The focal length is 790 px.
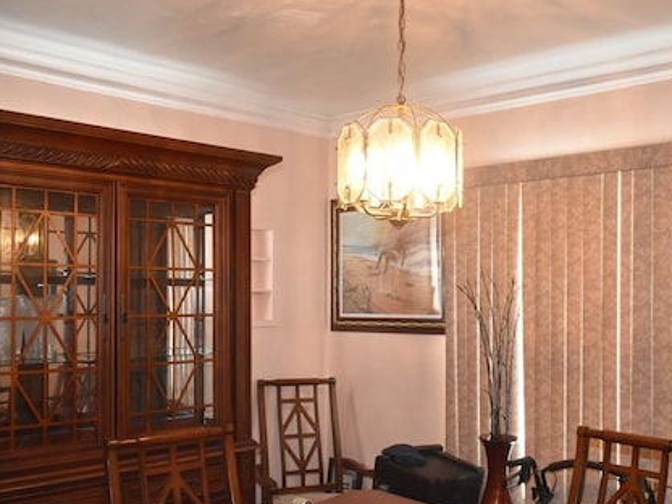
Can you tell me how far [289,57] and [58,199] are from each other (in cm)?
126

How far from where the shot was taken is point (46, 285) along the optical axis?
126 inches

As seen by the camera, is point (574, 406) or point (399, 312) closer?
point (574, 406)

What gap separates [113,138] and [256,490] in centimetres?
182

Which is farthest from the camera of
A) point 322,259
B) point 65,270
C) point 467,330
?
point 322,259

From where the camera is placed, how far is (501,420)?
382cm

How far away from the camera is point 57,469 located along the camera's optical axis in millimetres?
3146

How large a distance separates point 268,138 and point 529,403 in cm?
208

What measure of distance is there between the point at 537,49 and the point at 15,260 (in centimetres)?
238

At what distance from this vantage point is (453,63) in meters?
3.84

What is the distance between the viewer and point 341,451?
465cm

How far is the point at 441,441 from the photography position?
13.7 ft

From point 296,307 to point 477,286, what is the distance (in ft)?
3.96

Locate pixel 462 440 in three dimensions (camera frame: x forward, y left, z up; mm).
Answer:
(3968, -645, -958)

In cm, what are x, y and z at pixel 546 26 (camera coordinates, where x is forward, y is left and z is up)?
(329, -88, 94)

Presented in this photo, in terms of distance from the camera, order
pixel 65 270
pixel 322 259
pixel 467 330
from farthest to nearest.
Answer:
pixel 322 259, pixel 467 330, pixel 65 270

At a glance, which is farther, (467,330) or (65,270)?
(467,330)

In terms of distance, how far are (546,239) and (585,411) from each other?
0.82 meters

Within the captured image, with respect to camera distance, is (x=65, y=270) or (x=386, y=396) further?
(x=386, y=396)

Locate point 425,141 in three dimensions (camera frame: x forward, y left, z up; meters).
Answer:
(2.36, -0.27, 0.33)

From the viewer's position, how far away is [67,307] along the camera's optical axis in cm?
326

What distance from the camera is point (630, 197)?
3.44 metres

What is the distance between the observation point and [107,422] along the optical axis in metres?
3.32
